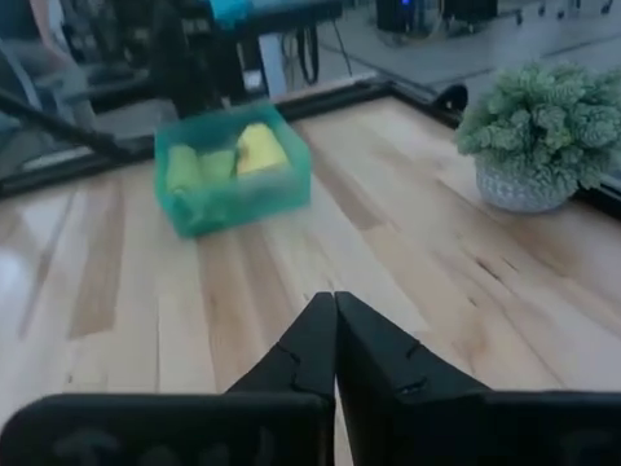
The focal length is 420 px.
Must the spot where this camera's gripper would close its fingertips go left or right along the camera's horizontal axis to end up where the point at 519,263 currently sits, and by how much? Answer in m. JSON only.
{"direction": "right", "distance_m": 0.178}

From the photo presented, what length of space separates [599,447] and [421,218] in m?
0.43

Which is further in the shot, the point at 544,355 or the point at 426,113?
the point at 426,113

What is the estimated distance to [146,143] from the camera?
28.06 inches

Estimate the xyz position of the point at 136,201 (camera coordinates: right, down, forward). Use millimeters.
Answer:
(-246, -45, 578)

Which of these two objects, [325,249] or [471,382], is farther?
[325,249]

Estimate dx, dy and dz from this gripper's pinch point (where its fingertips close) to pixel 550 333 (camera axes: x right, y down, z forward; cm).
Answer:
(17.0, 5.4, 20.5)

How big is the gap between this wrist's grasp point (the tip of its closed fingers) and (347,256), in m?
0.31

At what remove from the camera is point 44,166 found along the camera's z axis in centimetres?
71.4

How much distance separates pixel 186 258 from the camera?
450mm

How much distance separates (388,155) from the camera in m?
0.58

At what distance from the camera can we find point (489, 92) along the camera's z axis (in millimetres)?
410

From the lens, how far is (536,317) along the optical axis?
32.8 centimetres

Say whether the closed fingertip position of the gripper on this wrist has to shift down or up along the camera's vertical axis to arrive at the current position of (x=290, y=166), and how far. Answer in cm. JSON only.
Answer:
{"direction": "up", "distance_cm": 9.5}

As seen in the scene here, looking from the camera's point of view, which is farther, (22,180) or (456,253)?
(22,180)

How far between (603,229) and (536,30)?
14.182ft

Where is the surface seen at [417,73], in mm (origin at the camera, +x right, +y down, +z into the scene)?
(844, -1271, 3388)

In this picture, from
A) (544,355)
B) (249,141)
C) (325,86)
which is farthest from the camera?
(325,86)

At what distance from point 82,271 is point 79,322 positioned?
0.292ft

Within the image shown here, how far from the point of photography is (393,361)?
68 millimetres

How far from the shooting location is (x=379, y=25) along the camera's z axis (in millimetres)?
4455

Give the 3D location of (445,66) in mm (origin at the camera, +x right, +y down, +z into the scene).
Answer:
(1081, -1336, 3430)

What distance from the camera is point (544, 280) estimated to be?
358 mm

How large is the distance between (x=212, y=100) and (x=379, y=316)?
0.68 m

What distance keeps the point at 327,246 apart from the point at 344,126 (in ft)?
1.06

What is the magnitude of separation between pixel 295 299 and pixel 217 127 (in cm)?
37.3

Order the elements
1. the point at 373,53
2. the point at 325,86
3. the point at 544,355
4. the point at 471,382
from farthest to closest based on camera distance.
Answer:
the point at 373,53, the point at 325,86, the point at 544,355, the point at 471,382
